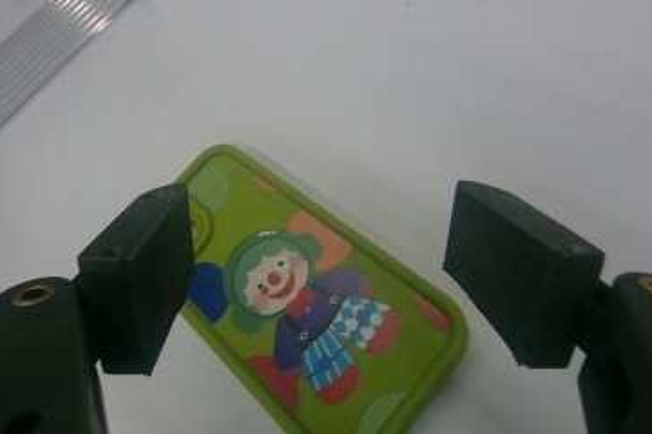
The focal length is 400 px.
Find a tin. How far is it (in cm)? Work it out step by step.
Location: (321, 313)
Endpoints: (241, 378), (349, 227)
Size in pixels = √((349 − 241)² + (378 − 227)²) = 186 px
True size ≈ 7.5 cm
Depth = focal length × true size / size in pixels = 400 × 7.5 / 186 = 16.1 cm
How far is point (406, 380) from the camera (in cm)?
13.8
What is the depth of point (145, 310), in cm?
7.6
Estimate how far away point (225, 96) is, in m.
0.236
